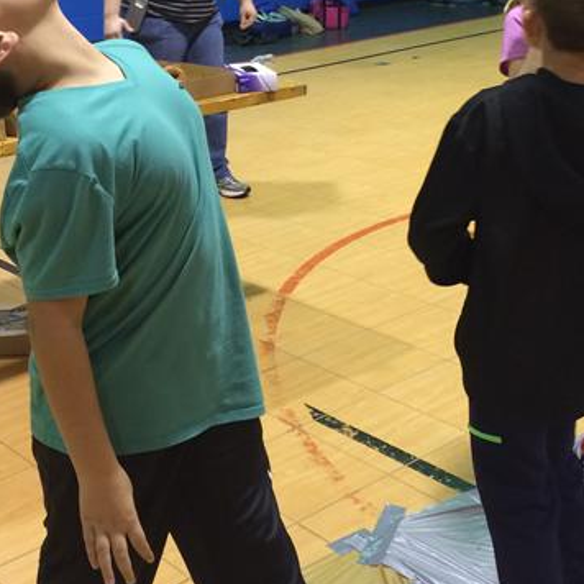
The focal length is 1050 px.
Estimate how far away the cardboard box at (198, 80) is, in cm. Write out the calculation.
Opposite edges: (161, 65), (236, 91)
Actual size ≈ 26.1 cm
Size in the image = sqrt((236 - 161)^2 + (91 - 65)^2) = 79 px
Depth = focal length * actual size / size in the image = 1050 * 26.1 / 79 = 346.9 cm
